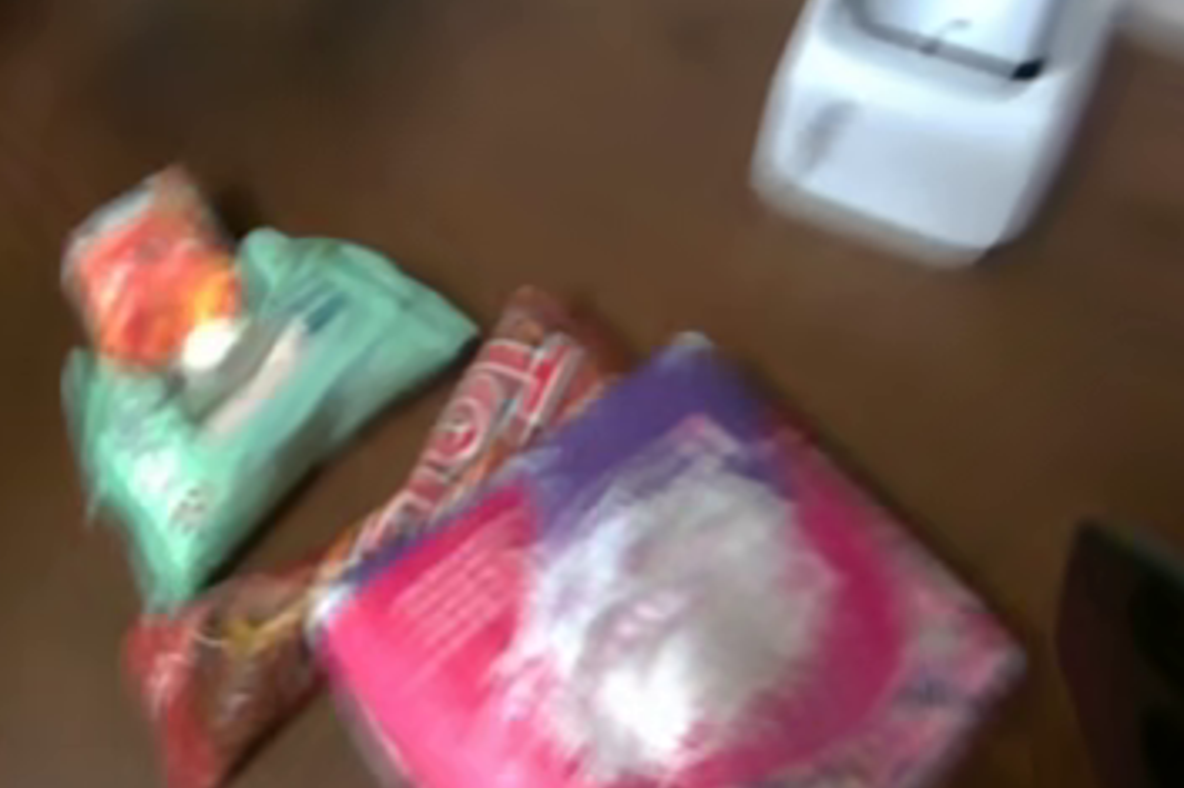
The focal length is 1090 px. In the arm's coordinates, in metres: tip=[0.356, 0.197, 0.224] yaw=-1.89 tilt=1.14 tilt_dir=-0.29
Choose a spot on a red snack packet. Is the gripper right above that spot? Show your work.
Red snack packet: pixel (216, 655)
Spot straight below the gripper: below the picture
Gap right in the picture ≈ -0.083 m
Gap up in the picture ≈ 0.074 m
Picture right, in the arm's axes = (cos(yaw), sin(yaw)) = (cos(-1.89), sin(-1.89)) = (-0.314, -0.949)
Picture up, in the arm's axes = (-sin(yaw), cos(yaw)) = (0.949, -0.314)
Move = gap right × picture right + gap up × picture up = -0.083 × (-0.314, -0.949) + 0.074 × (0.949, -0.314) = (0.096, 0.056) m
New position = tip + move = (0.356, 0.197) + (0.096, 0.056) = (0.452, 0.253) m
Distance to move = √(0.096² + 0.056²) = 0.111 m
Lined up (within 0.02 m)? 0.111 ≥ 0.02, so no
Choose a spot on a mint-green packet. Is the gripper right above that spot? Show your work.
Mint-green packet: pixel (196, 457)
Spot straight below the gripper: below the picture
Gap right in the picture ≈ -0.095 m
Gap up in the picture ≈ 0.127 m
Picture right, in the arm's axes = (cos(yaw), sin(yaw)) = (cos(-1.89), sin(-1.89)) = (-0.314, -0.949)
Picture up, in the arm's axes = (-sin(yaw), cos(yaw)) = (0.949, -0.314)
Move = gap right × picture right + gap up × picture up = -0.095 × (-0.314, -0.949) + 0.127 × (0.949, -0.314) = (0.150, 0.050) m
New position = tip + move = (0.356, 0.197) + (0.150, 0.050) = (0.506, 0.247) m
Distance to move = √(0.150² + 0.050²) = 0.158 m
Lined up (within 0.02 m)? 0.158 ≥ 0.02, so no
